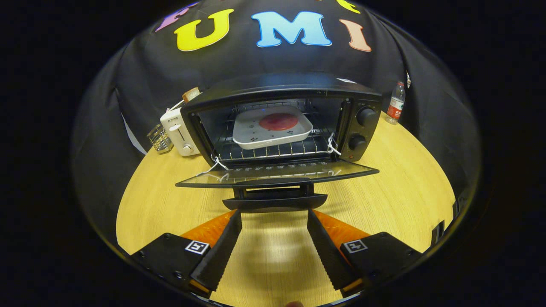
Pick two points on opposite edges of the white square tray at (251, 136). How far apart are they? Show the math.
Physical span ≈ 15.2 cm
Edges: (232, 133), (308, 119)
Span in pixels = √((308 - 232)² + (133 - 119)²) = 77 px
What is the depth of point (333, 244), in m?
0.07
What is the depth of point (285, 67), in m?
0.51
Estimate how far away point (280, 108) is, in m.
0.32
